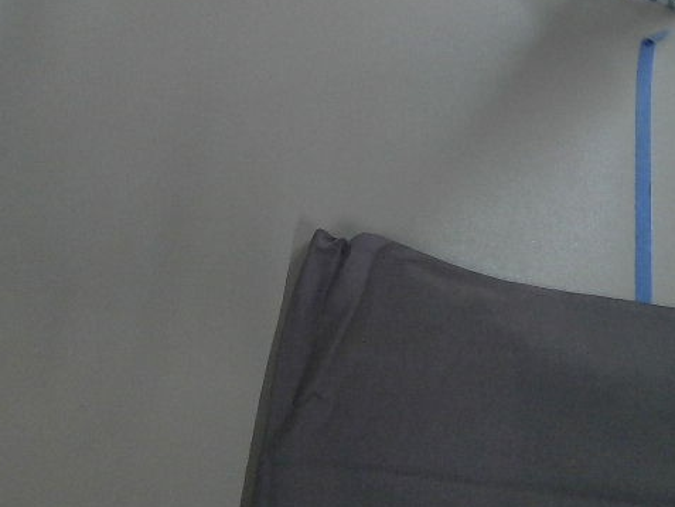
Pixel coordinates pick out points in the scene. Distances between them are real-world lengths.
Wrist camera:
Question: Now find how far the spot at pixel (508,255) is from the spot at pixel (120,36). Use a full sentence.
Answer: The real-world distance between the spot at pixel (120,36) and the spot at pixel (508,255) is approximately 23.4 centimetres.

Question: i need the depth for the spot at pixel (300,156)
Use a full sentence.
Answer: The depth of the spot at pixel (300,156) is 34.3 centimetres.

Question: How far are the spot at pixel (576,291) and the spot at pixel (300,156) from each other? Use a full sentence.
Answer: The distance from the spot at pixel (576,291) to the spot at pixel (300,156) is 16.2 centimetres.

